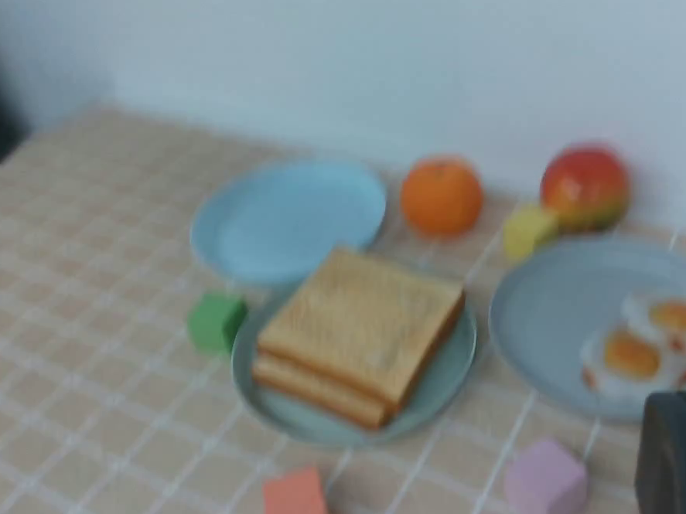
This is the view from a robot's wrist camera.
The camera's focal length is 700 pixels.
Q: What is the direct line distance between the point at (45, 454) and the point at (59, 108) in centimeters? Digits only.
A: 71.3
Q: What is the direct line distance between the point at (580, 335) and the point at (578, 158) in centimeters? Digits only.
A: 15.6
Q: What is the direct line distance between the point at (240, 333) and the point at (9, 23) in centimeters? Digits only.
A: 71.2
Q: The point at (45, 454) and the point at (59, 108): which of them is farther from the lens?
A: point at (59, 108)
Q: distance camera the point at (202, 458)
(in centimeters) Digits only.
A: 49.6
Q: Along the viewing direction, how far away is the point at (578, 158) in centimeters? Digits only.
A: 57.6
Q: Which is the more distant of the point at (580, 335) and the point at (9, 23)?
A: point at (9, 23)
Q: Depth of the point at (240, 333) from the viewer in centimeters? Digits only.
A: 56.2
